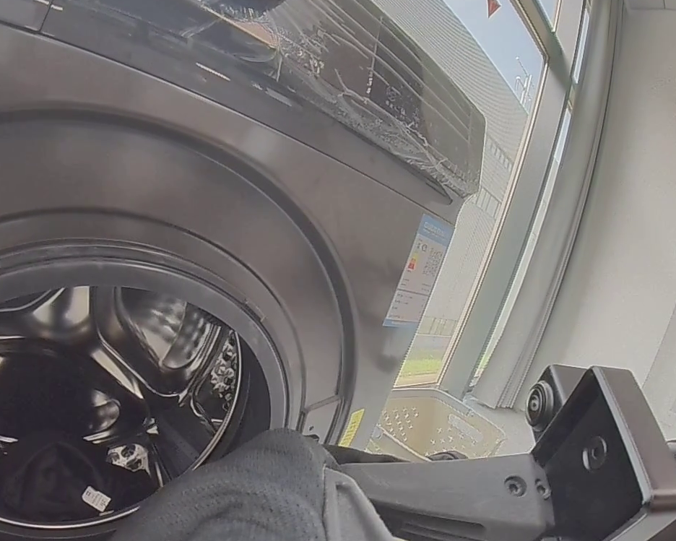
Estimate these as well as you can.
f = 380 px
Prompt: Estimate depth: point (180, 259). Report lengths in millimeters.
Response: ~204 mm

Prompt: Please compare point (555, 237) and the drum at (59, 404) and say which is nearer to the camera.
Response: the drum at (59, 404)

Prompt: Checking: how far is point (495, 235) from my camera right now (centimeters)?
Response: ~195.9 cm

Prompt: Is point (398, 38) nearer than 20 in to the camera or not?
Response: yes

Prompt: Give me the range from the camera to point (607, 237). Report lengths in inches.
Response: ~77.1 in

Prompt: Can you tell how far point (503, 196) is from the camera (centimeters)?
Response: ~191.0 cm

